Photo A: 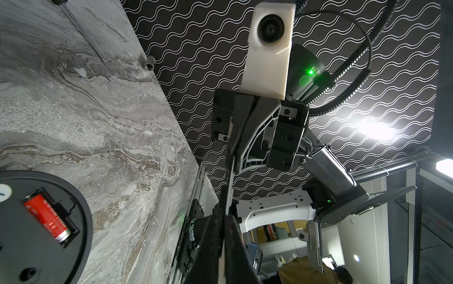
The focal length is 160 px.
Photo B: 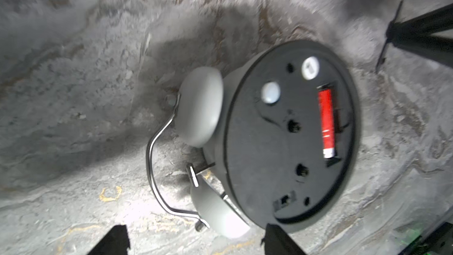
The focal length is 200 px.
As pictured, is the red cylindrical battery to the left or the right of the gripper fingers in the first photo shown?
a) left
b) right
a
